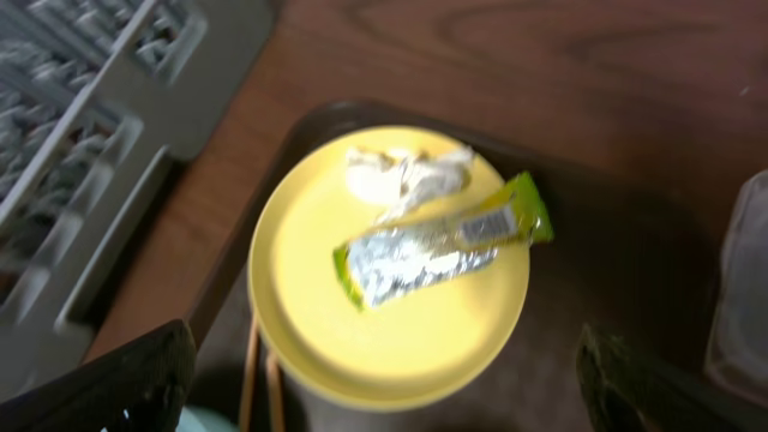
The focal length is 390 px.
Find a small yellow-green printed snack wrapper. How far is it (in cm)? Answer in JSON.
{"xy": [403, 257], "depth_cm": 24.6}
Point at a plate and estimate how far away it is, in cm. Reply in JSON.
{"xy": [385, 359], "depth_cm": 25.0}
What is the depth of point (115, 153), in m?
0.275
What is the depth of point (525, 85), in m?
0.302
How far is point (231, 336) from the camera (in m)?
0.278
